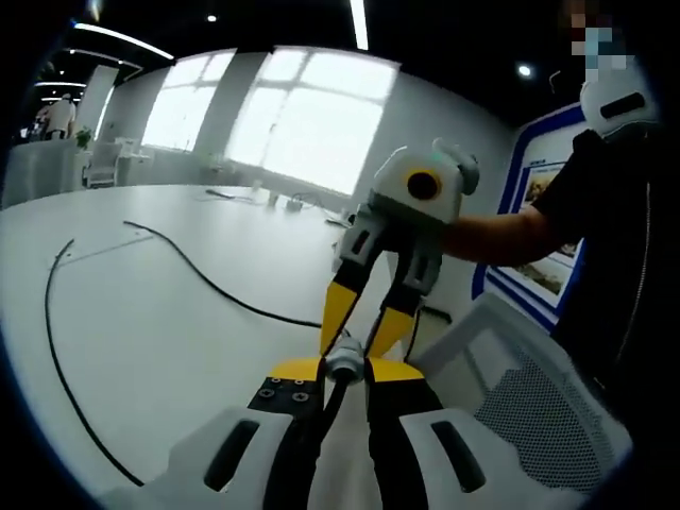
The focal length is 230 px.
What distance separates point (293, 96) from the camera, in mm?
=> Roughly 2227 millimetres
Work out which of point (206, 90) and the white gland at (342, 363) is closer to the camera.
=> The white gland at (342, 363)
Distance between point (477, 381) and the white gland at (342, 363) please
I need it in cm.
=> Roughly 21.5 centimetres
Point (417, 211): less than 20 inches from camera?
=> Yes
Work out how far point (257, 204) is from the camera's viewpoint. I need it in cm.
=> Roughly 111.4 centimetres
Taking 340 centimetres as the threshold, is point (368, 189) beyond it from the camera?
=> No
